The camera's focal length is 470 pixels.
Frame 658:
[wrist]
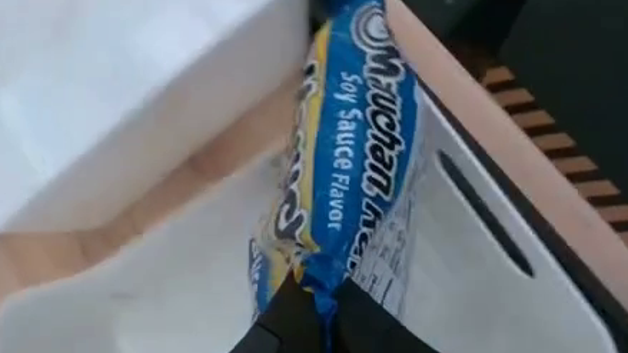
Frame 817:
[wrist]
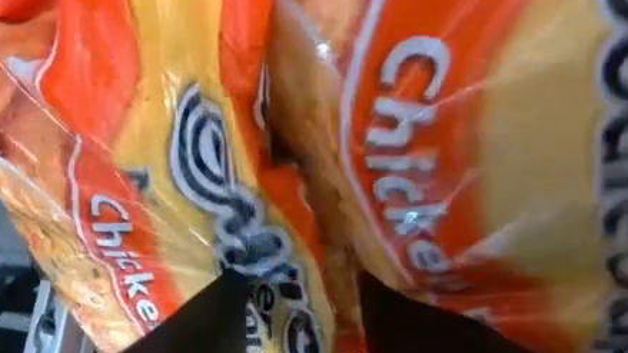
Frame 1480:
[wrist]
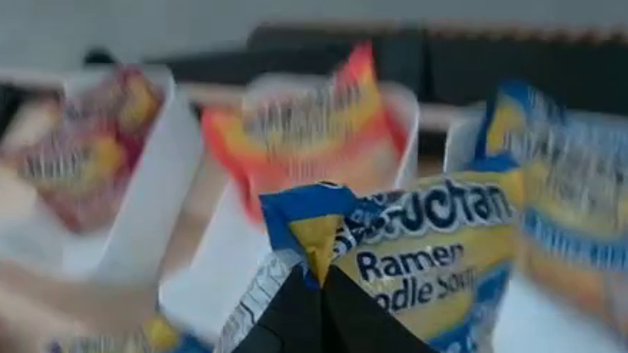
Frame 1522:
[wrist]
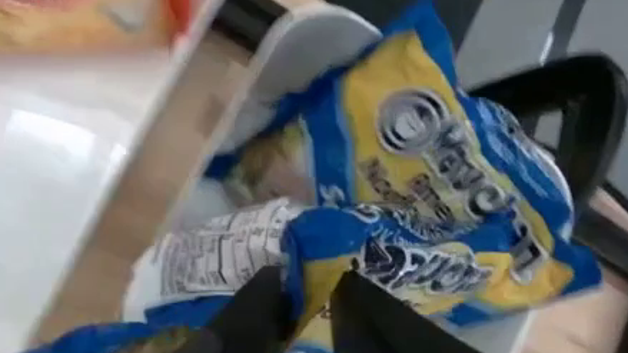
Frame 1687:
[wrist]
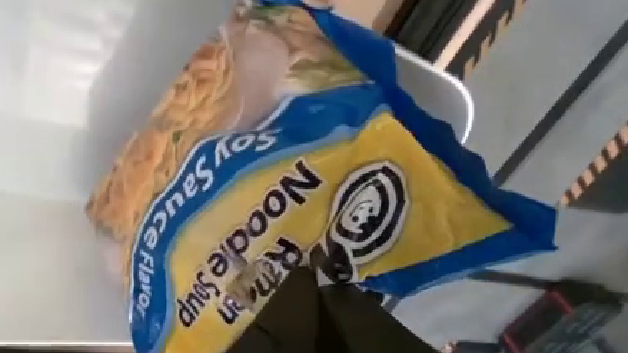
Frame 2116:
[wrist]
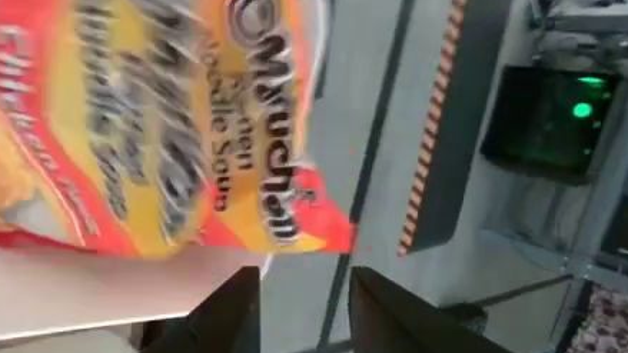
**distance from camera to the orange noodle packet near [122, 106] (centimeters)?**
Roughly 13.7 centimetres.

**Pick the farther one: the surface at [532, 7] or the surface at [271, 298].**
The surface at [532, 7].

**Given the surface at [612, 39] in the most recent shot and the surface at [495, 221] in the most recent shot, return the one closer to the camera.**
The surface at [612, 39] in the most recent shot.

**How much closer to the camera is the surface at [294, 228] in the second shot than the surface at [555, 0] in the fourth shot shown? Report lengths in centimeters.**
128.1 centimetres.

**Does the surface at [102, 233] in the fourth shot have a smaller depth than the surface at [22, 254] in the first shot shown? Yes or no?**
Yes.

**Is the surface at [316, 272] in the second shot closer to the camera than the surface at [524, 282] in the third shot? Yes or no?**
Yes.

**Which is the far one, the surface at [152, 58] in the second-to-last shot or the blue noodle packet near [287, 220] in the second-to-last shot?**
The surface at [152, 58] in the second-to-last shot.

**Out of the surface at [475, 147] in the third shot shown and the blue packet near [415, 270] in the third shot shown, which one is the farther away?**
The surface at [475, 147] in the third shot shown.

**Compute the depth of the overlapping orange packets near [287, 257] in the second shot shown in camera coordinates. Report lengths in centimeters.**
Roughly 8.6 centimetres.

